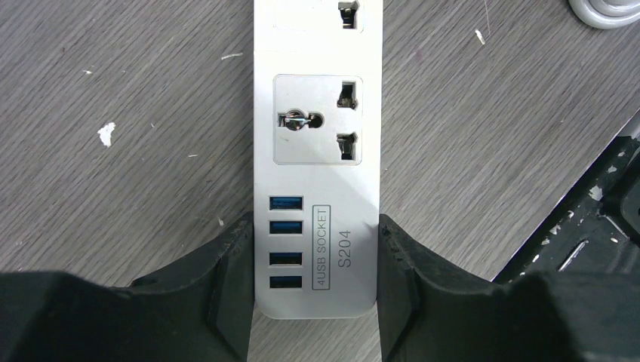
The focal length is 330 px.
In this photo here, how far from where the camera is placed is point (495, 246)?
0.17m

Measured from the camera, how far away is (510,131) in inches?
6.71

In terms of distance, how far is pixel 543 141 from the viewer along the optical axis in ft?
0.57

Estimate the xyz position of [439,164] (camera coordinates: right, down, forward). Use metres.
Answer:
(0.061, -0.009, 0.166)

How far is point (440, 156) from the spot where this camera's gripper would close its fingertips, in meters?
0.07

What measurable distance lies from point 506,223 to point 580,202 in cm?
4.6

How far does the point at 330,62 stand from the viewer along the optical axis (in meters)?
0.12

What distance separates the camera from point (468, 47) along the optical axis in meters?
0.16

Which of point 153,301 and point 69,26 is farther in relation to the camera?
point 69,26

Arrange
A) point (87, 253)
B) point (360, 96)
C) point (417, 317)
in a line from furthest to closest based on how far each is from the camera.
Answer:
1. point (87, 253)
2. point (360, 96)
3. point (417, 317)

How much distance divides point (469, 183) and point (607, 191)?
8.5 cm

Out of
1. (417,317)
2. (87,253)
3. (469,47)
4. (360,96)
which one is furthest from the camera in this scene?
(469,47)

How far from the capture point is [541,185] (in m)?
0.17

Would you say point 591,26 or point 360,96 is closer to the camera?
point 360,96

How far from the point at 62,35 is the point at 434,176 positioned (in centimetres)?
18.0

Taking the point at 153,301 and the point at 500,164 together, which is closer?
the point at 153,301

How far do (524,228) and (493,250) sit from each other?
0.02 metres

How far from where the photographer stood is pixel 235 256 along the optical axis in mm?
104

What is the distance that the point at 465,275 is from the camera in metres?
0.08

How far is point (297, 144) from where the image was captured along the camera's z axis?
0.12 metres

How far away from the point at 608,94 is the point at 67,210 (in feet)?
0.92

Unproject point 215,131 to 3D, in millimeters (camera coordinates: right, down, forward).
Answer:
(-47, -24, 149)

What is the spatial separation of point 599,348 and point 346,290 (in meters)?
0.10

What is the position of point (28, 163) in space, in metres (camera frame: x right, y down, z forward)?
(-0.125, -0.009, 0.138)

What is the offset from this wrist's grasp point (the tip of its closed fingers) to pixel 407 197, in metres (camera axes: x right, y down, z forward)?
(0.047, -0.010, 0.015)

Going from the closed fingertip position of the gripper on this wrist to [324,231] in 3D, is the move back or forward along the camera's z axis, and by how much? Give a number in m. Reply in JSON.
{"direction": "back", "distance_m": 0.024}

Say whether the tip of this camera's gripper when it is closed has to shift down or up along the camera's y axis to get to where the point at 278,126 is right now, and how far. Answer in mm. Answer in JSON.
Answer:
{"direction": "up", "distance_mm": 39}
